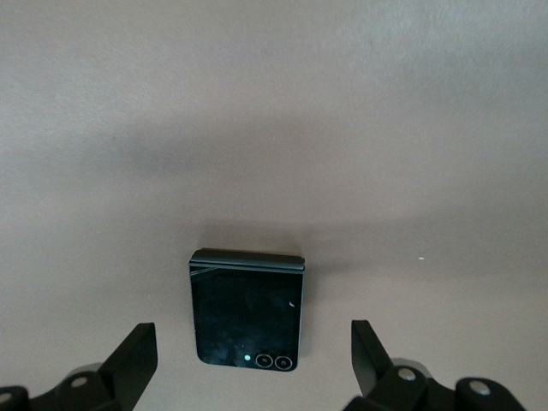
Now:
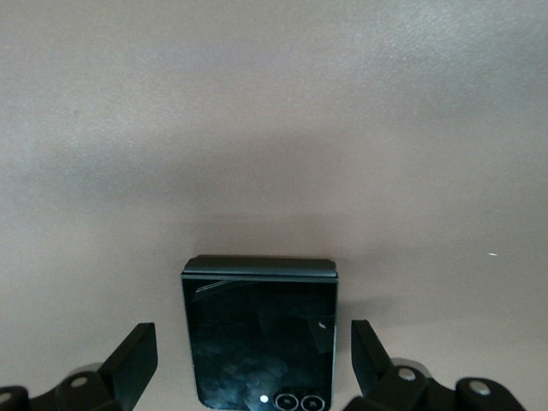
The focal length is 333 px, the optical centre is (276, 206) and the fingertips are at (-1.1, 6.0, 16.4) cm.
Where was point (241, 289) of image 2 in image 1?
[233, 275]
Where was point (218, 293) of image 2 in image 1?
[216, 277]
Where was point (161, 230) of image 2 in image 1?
[174, 228]
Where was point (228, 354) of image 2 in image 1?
[221, 323]
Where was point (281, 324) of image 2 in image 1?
[261, 303]
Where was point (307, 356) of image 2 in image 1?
[280, 327]
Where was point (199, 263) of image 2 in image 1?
[202, 254]
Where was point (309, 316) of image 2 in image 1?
[282, 297]
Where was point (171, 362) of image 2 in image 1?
[177, 328]
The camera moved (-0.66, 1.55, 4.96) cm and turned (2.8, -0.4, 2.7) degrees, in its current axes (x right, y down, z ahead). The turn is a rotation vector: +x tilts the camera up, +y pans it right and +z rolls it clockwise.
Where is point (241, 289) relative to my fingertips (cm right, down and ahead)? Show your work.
Same point in image 1: (233, 275)
Lens distortion: small
Corrected for the turn = (233, 275) rotated by (-2.8, 0.4, -2.7) degrees = (239, 294)
Shift in y = 294 − 289 = 5 px, too small to triangulate
Estimated depth ≈ 14.7 cm
Right of the camera = (x − centre x) × depth ÷ focal length = (241 − 276) × 14.7 ÷ 333 = -1.5 cm
Down from the camera = (y − centre y) × depth ÷ focal length = (289 − 206) × 14.7 ÷ 333 = 3.7 cm
From the fingertips = (right, down, depth) − fingertips = (-1.5, 3.7, 14.7) − (-1.1, 6.0, 16.4) = (-0.4, -2.3, -1.7) cm
Between the fingers? no
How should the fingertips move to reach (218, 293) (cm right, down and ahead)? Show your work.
Same point in image 1: (216, 277)
Lens distortion: small
Corrected for the turn = (216, 277) rotated by (-2.8, 0.4, -2.7) degrees = (222, 297)
Shift in x = 222 − 218 = 4 px, too small to triangulate
Estimated depth ≈ 14.8 cm
Right of the camera = (x − centre x) × depth ÷ focal length = (218 − 276) × 14.8 ÷ 333 = -2.6 cm
Down from the camera = (y − centre y) × depth ÷ focal length = (293 − 206) × 14.8 ÷ 333 = 3.9 cm
From the fingertips = (right, down, depth) − fingertips = (-2.6, 3.9, 14.8) − (-1.1, 6.0, 16.4) = (-1.5, -2.1, -1.6) cm
Between the fingers? no
